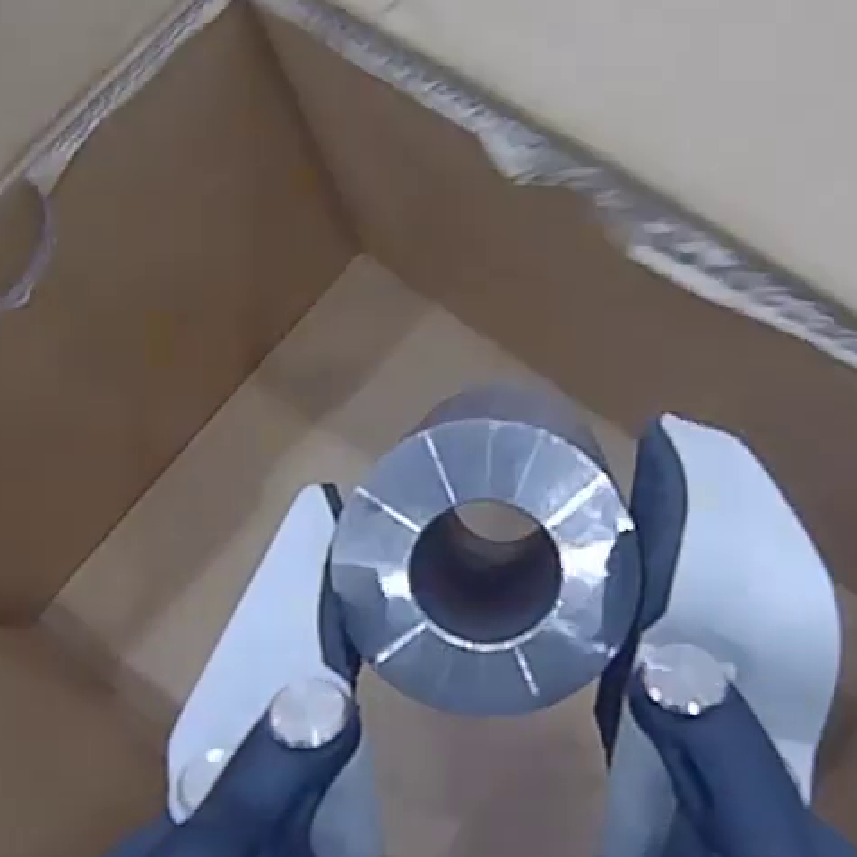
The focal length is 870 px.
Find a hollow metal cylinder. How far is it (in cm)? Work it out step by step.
Position in the image: (572, 592)
Opposite edges: (330, 562), (637, 562)
Span in pixels = 637 − 330 = 307 px
Actual span ≈ 3.6 cm
Distance from the camera = focal length × actual span ÷ span in pixels = 870 × 3.6 ÷ 307 = 10.2 cm
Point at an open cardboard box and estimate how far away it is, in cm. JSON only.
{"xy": [657, 47], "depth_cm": 22.7}
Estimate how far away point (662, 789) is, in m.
0.083
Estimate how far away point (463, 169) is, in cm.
26.2
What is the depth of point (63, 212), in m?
0.259
